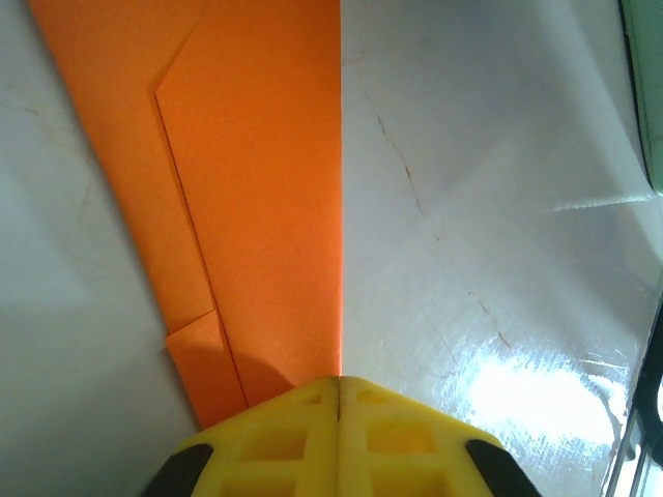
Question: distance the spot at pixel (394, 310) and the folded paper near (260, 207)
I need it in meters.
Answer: approximately 0.051 meters

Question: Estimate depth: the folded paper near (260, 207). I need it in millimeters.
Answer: approximately 83 millimeters

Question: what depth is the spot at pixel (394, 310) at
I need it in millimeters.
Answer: approximately 114 millimeters

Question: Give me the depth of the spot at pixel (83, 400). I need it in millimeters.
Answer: approximately 67 millimeters

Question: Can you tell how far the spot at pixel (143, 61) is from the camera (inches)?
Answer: approximately 2.8 inches

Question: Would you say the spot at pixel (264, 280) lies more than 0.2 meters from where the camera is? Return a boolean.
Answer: false

